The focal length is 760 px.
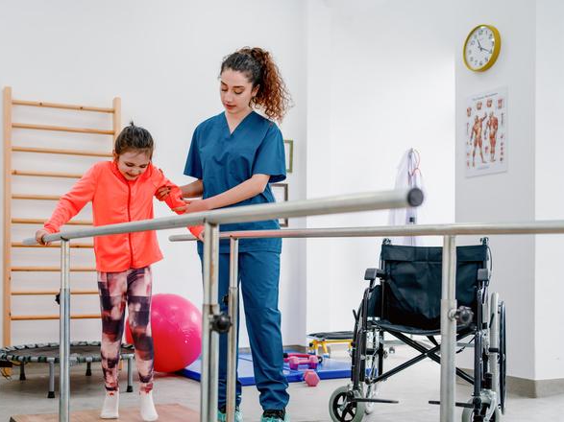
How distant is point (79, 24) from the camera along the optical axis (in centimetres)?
511

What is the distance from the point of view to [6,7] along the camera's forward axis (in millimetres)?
4884

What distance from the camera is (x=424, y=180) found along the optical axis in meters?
7.16

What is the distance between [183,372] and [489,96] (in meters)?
2.54

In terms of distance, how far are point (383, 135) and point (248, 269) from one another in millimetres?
4531

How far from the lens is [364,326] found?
3391 millimetres

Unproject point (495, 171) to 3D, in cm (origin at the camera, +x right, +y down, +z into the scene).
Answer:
(126, -24, 448)

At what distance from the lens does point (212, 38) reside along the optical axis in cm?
557

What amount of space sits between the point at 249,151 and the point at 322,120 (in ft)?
11.0

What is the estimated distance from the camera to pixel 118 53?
17.1 ft

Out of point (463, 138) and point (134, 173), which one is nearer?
point (134, 173)

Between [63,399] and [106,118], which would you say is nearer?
[63,399]

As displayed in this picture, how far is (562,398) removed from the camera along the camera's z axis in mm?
4128

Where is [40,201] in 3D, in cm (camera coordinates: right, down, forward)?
(-158, -6, 494)

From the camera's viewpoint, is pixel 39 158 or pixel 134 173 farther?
pixel 39 158

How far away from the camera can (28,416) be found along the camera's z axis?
113 inches

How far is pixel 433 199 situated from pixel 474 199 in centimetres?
268

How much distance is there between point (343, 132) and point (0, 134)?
297 cm

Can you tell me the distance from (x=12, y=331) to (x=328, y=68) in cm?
301

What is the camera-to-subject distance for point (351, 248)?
6.61 m

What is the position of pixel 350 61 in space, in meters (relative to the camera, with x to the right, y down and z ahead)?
(0.60, -1.31, 6.65)

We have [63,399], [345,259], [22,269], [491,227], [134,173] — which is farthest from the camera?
[345,259]

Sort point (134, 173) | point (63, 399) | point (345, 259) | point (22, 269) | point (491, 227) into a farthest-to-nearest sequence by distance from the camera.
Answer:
1. point (345, 259)
2. point (22, 269)
3. point (134, 173)
4. point (63, 399)
5. point (491, 227)
